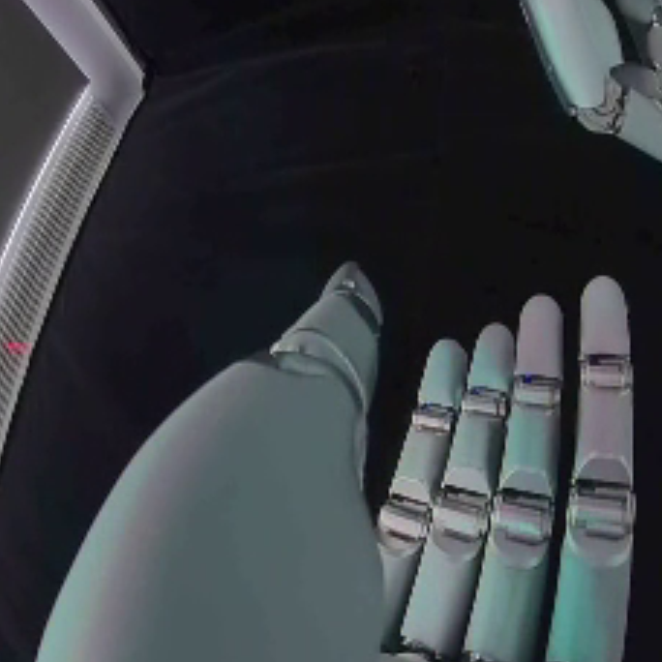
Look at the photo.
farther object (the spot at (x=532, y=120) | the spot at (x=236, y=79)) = The spot at (x=236, y=79)
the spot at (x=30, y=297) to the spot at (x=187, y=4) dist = 1.04 metres
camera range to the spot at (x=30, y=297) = 1.06 metres
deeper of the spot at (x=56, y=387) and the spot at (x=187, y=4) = The spot at (x=187, y=4)
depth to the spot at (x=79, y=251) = 1.16 metres
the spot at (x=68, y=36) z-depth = 1.20 metres
